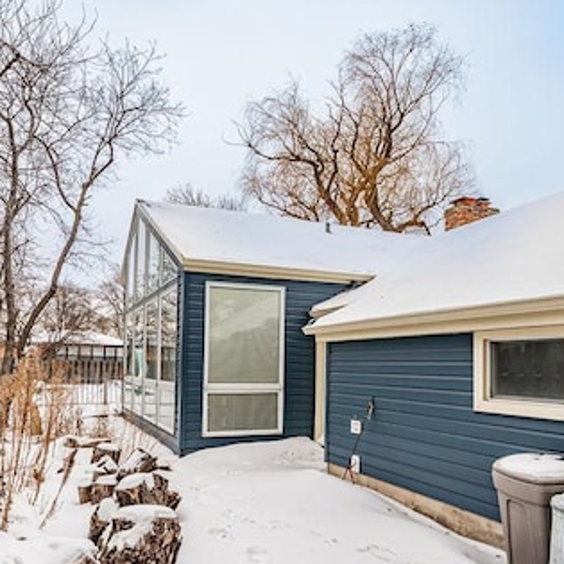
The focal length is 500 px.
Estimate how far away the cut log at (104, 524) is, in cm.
314.1
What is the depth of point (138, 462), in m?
4.207
